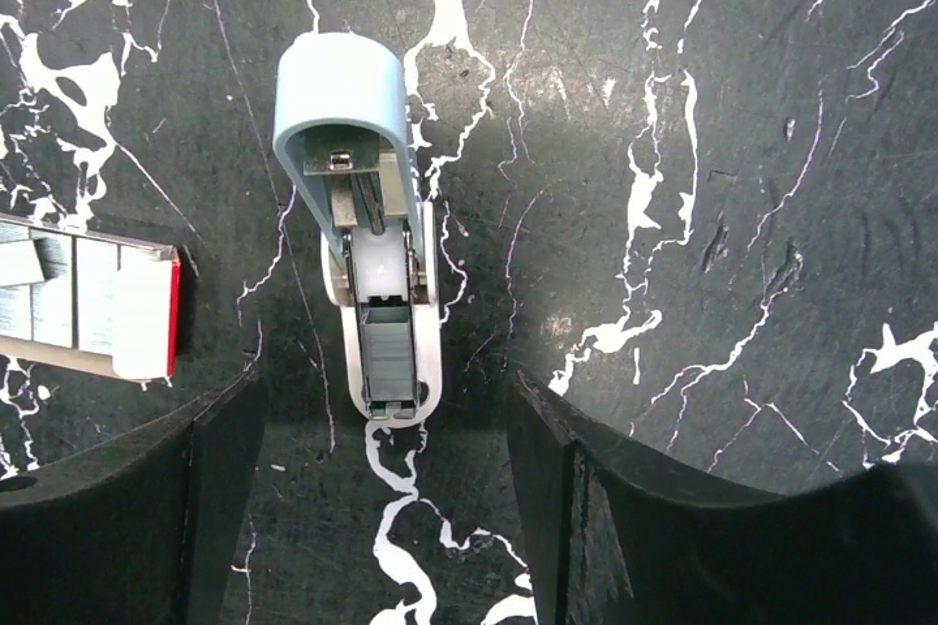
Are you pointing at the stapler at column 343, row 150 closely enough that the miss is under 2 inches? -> No
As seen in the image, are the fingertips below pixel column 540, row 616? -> No
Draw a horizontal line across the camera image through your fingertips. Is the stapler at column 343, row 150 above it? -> Yes
